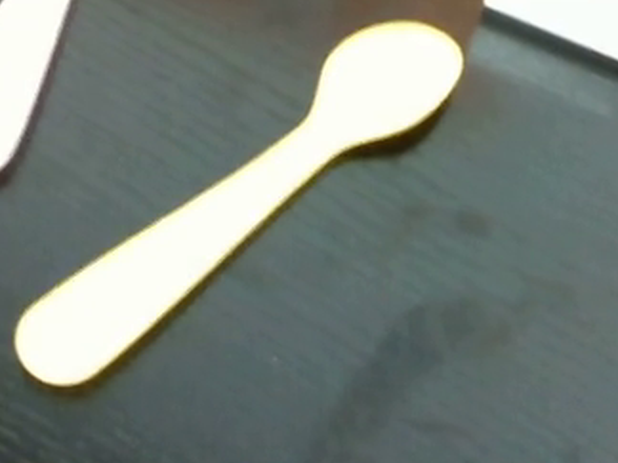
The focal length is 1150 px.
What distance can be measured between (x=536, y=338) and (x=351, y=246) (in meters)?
0.06

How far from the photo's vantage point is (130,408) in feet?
0.92

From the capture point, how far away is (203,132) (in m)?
0.33

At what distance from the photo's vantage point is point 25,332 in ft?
0.94

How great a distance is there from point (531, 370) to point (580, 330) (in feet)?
0.06

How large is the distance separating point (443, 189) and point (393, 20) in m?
0.07

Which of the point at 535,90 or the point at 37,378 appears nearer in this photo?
the point at 37,378

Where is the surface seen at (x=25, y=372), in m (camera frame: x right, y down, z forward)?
(-0.068, 0.034, 0.283)

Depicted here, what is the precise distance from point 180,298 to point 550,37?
0.15 meters

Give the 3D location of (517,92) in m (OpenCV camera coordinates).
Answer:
(0.064, -0.042, 0.350)

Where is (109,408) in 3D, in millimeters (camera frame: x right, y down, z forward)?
(-48, 42, 280)

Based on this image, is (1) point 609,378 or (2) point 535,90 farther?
(2) point 535,90

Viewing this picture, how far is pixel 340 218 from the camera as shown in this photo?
317 millimetres

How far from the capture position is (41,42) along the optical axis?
336 millimetres

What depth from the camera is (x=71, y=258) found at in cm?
30.1

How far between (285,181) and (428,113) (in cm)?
5.2

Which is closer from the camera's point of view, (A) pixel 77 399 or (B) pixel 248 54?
(A) pixel 77 399

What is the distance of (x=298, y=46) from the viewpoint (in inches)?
13.76

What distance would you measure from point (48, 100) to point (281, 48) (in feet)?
0.23

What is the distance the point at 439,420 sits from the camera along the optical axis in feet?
0.94

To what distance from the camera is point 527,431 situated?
0.947ft
